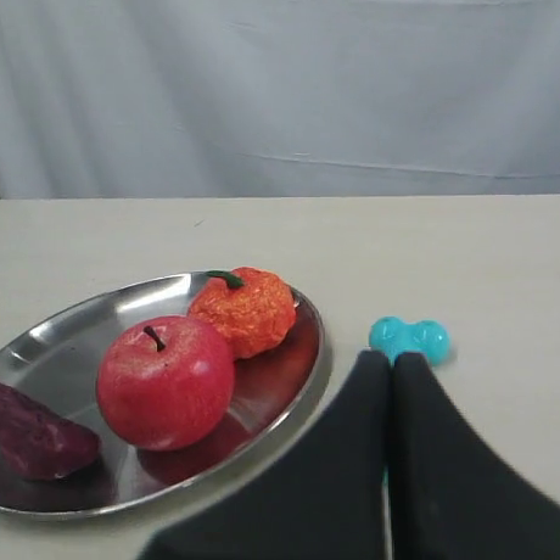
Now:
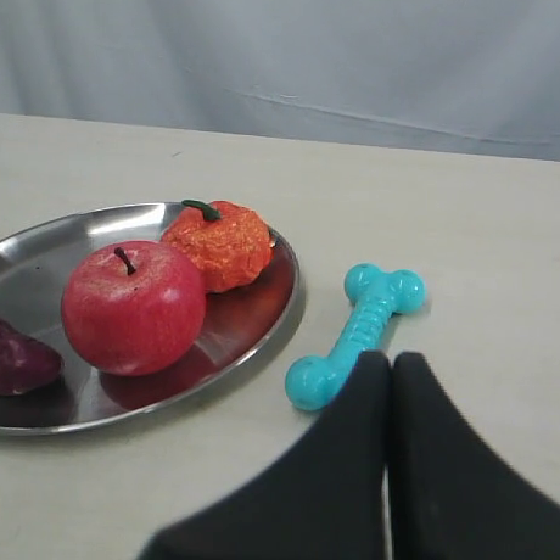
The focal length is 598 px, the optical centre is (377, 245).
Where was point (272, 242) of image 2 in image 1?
[295, 303]
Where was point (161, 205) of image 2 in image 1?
[186, 275]
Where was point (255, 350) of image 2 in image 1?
[286, 413]
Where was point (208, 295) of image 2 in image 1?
[237, 362]
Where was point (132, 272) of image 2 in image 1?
[161, 348]
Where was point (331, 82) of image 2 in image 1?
[342, 137]
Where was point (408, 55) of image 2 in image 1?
[414, 104]
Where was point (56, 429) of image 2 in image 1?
[97, 511]
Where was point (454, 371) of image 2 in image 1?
[487, 420]
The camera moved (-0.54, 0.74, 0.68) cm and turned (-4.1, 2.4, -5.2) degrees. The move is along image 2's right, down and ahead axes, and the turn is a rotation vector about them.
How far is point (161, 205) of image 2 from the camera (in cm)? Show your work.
In image 1: (186, 275)
Lens distortion: small
Without the rotation = (186, 275) rotated by (4.1, -2.4, 5.2) degrees = (158, 214)
Parallax in y = 214 - 205 = 9 px, too small to triangulate
Depth ~ 53.4 cm
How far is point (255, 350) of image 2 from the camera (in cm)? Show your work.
In image 1: (286, 413)
Lens distortion: small
Without the rotation = (286, 413) rotated by (4.1, -2.4, 5.2) degrees = (249, 359)
Parallax in y = 359 - 350 = 9 px, too small to triangulate
Depth ~ 38.1 cm
